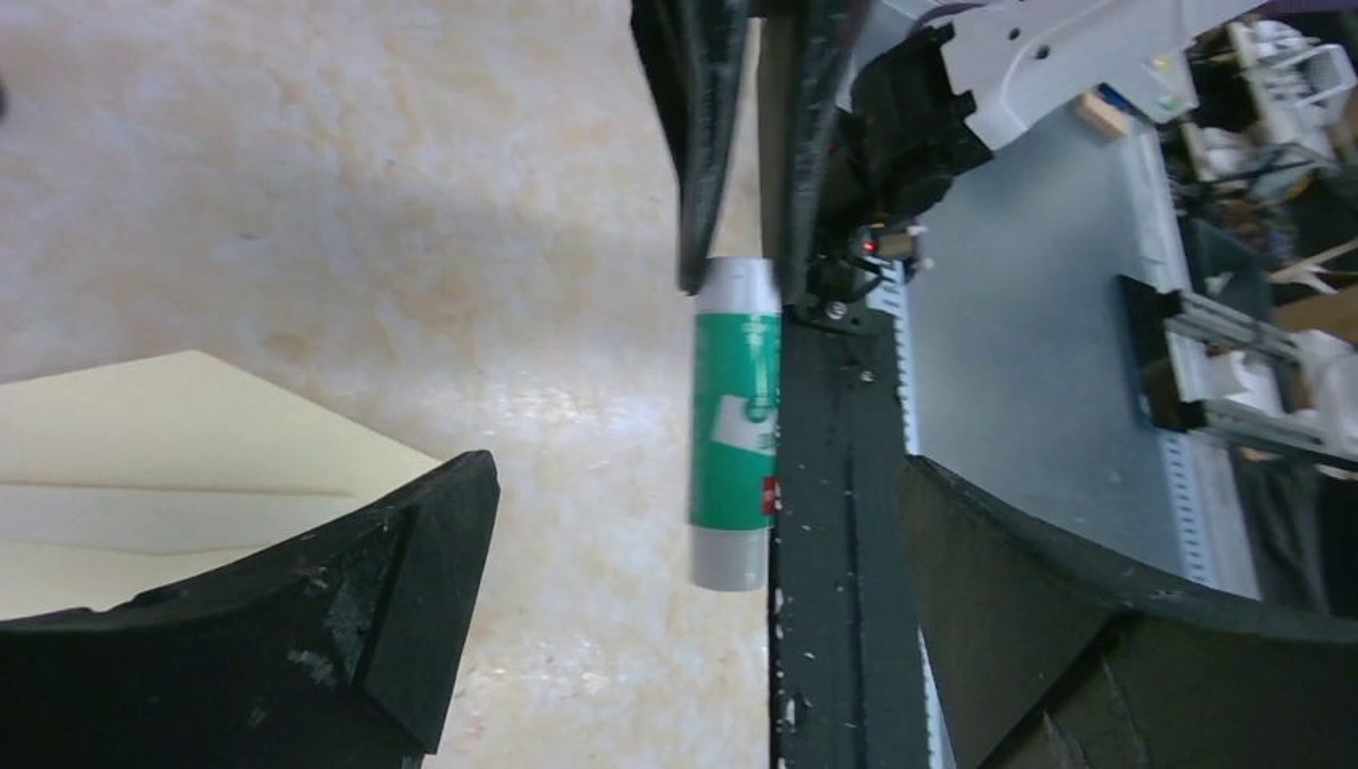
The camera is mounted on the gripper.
<question>Length of the green-and-white glue stick (longest side)? Tell me briefly.</question>
<answer>7.3 centimetres end to end.</answer>
<question>Depth to the green-and-white glue stick, please. Tell me briefly.</question>
<answer>I'd say 15.0 centimetres.</answer>
<question>Tell me the width of the white cap at (727, 553) in the real world. Tell me briefly.</question>
<answer>Around 1.7 centimetres across.</answer>
